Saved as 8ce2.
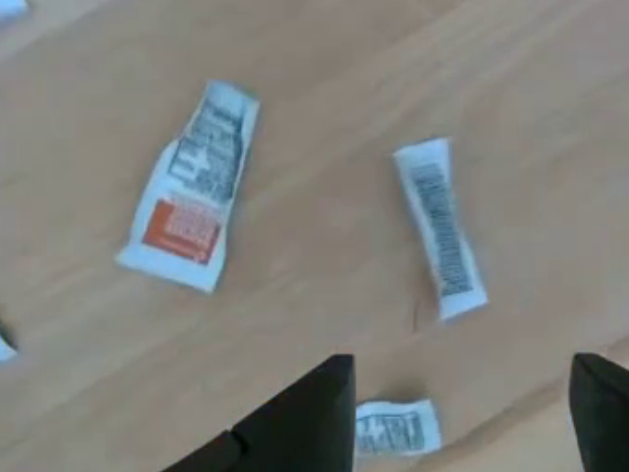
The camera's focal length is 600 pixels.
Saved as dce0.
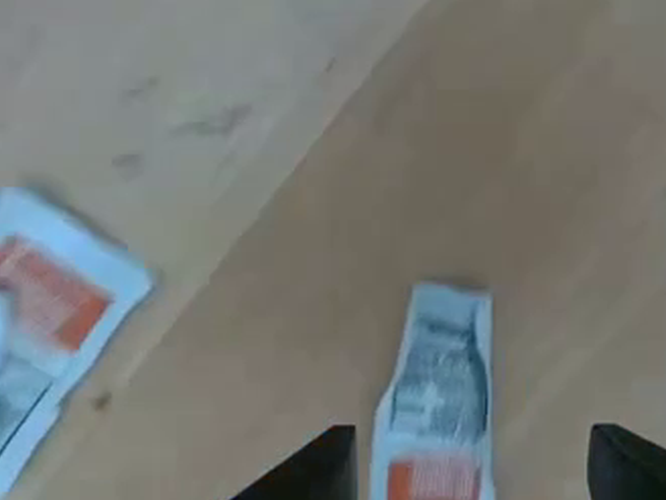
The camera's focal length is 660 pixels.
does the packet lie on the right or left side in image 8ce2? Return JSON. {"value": "left"}
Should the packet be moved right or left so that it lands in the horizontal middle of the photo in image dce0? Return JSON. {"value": "left"}
